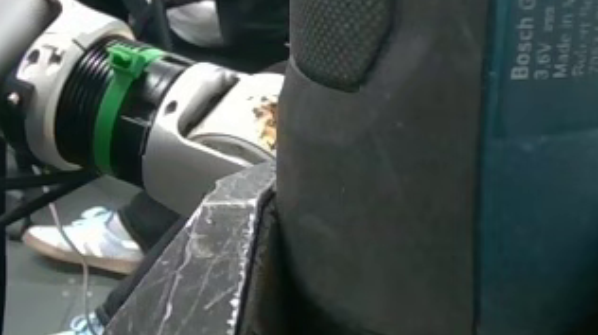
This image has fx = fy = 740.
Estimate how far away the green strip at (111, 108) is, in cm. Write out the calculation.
Real span ≈ 4.1 cm
Edges: (93, 149), (137, 50)
Span in pixels = sqrt((137 - 93)^2 + (149 - 50)^2) = 108 px
Distance from the camera = focal length * real span / span in pixels = 740 * 4.1 / 108 = 28.1 cm
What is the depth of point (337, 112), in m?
0.07
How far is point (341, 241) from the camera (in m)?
0.07
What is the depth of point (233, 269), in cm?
6.7
